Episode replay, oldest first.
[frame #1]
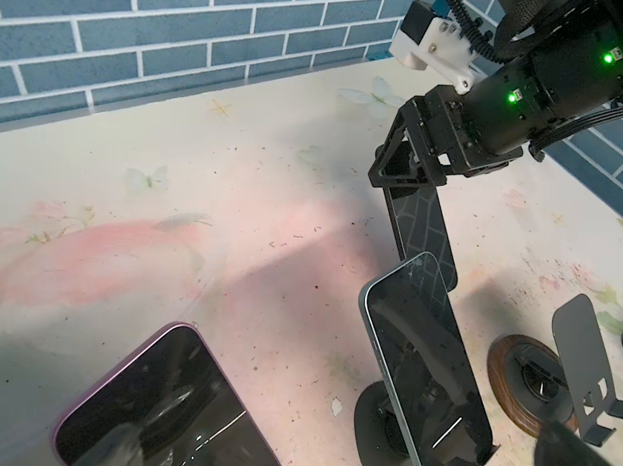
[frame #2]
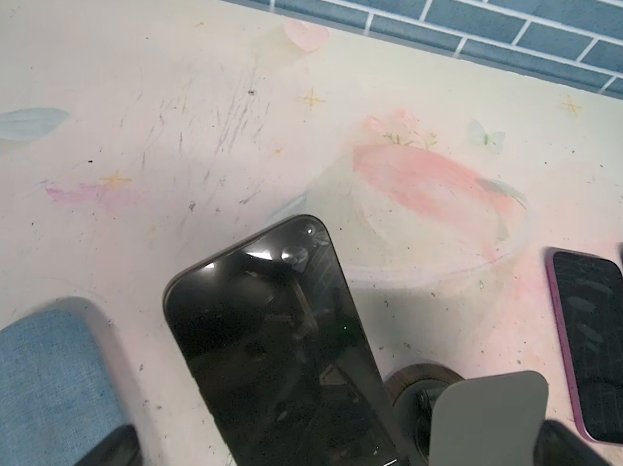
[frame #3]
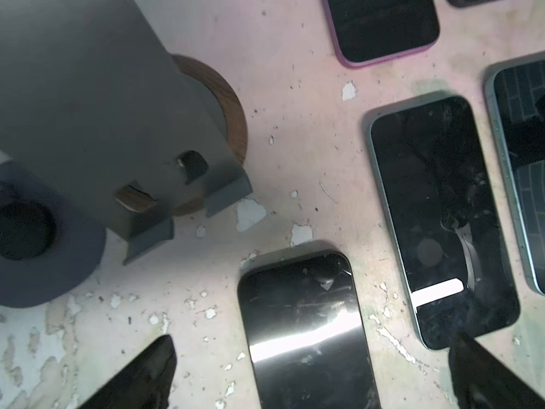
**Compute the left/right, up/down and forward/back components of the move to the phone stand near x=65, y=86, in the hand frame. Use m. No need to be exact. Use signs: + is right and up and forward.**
(-0.08, +0.07, +0.04)

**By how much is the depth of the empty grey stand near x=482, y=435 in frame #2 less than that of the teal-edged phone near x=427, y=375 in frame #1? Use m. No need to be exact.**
0.05

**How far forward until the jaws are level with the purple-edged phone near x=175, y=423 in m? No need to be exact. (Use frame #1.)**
0.07

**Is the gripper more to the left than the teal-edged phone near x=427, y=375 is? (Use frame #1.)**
Yes.

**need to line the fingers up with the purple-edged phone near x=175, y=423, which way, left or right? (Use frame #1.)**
left

